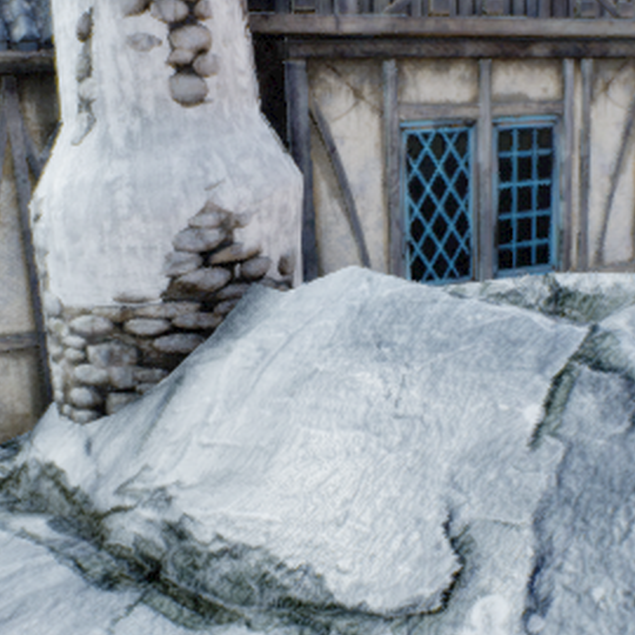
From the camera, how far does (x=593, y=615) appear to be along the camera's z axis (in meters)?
2.37

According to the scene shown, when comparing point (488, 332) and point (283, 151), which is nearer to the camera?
point (488, 332)

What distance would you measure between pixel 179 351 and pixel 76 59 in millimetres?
1793

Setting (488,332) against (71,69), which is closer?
(488,332)

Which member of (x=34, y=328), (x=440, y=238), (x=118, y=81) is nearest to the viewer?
(x=118, y=81)

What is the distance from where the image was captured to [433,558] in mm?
2685

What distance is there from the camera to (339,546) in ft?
9.48

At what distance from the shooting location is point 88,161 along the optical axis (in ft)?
14.1

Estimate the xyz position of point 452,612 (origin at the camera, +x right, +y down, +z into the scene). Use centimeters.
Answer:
(45, 100, 255)

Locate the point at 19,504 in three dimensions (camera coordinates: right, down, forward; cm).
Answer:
(-183, 114, 451)

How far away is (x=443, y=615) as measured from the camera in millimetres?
2558

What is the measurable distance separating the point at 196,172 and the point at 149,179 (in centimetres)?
27

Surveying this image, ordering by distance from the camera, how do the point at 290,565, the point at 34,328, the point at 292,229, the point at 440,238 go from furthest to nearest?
the point at 440,238 > the point at 34,328 > the point at 292,229 > the point at 290,565

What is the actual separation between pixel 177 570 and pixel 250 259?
73.4 inches

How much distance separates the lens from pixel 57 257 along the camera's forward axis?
435cm

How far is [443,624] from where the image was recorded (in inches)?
99.9

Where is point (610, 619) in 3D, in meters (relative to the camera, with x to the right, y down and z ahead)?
(0.90, 0.93, 2.34)

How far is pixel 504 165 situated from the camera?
624 centimetres

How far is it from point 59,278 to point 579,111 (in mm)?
4548

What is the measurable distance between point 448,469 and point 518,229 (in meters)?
3.97

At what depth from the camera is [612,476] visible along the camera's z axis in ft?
8.57

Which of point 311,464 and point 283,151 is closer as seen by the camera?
point 311,464

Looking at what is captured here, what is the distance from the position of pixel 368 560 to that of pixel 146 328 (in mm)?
2054
